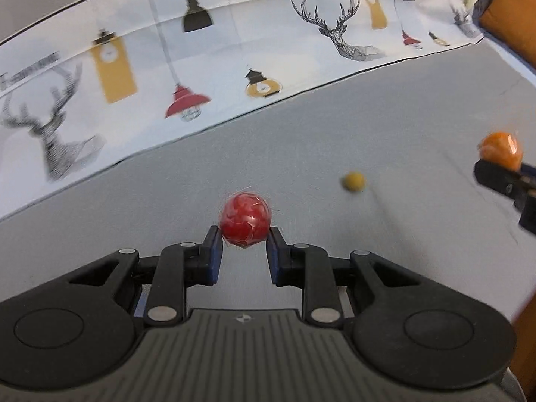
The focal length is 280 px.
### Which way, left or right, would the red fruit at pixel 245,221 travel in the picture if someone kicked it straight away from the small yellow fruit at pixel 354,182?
left

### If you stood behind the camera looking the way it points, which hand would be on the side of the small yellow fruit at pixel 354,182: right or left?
right

